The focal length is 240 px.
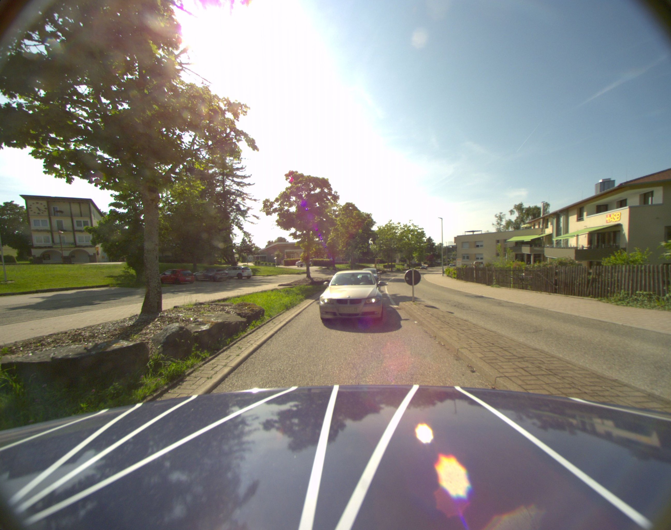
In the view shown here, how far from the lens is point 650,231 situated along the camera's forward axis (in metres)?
18.7

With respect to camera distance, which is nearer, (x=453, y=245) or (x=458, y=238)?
(x=458, y=238)

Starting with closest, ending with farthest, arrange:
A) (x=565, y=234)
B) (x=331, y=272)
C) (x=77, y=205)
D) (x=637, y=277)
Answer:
(x=637, y=277)
(x=565, y=234)
(x=331, y=272)
(x=77, y=205)

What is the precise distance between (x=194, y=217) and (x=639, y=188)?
4203cm

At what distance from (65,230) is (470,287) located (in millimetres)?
66390

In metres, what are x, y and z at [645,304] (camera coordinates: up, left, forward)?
(-1.12, -9.29, 7.09)

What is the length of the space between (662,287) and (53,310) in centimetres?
2277

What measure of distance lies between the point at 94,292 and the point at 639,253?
140 ft

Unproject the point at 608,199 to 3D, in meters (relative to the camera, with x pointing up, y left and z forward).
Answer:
(6.70, -26.61, 23.05)

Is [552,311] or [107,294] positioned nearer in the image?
[552,311]

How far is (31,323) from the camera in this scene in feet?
27.7

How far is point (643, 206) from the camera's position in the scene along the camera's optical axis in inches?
739

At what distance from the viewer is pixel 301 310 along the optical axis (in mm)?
8913

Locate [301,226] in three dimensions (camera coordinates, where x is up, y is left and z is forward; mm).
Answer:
(2914, 2494, 16758)

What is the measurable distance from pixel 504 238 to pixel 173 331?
59381 mm

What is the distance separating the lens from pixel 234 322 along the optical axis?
18.9 ft

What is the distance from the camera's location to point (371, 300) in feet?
22.7

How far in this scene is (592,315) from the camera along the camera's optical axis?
22.5 feet

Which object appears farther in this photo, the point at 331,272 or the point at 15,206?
the point at 15,206

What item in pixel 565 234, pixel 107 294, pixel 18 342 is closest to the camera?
pixel 18 342

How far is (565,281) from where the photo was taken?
1055 centimetres

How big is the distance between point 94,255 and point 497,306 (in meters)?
65.7

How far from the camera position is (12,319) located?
9120 mm
